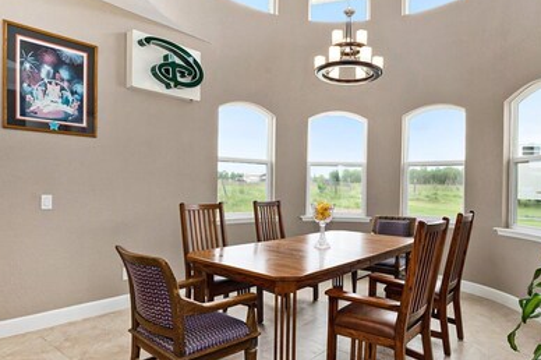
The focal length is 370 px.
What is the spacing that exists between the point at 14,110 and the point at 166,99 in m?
1.35

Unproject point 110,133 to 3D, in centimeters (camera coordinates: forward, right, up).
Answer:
(385, -153, 45)

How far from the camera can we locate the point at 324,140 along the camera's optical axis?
536 cm

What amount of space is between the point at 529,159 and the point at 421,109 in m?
1.50

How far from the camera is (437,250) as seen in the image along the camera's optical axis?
6.96ft

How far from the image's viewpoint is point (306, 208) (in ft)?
17.3

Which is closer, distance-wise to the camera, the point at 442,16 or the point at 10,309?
the point at 10,309

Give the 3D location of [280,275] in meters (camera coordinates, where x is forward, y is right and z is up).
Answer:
(2.06, 0.07, -0.53)

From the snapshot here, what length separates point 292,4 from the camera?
17.1 feet

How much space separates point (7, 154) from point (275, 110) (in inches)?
116

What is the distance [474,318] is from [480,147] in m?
1.93

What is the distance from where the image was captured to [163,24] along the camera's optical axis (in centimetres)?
418

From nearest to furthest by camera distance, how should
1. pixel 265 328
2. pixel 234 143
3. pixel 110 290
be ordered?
pixel 265 328
pixel 110 290
pixel 234 143

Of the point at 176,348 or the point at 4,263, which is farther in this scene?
the point at 4,263

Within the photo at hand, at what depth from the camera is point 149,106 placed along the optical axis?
411 centimetres

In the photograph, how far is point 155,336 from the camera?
2.04m

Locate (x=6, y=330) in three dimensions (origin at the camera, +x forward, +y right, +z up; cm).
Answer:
(327, -212, -122)

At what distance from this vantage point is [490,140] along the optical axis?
3.95 m

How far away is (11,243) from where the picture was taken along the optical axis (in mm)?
3333

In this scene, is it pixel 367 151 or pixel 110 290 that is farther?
pixel 367 151

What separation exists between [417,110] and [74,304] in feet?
14.5

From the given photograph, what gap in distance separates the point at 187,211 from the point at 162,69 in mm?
1683

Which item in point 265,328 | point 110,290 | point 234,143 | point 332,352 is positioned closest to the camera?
point 332,352
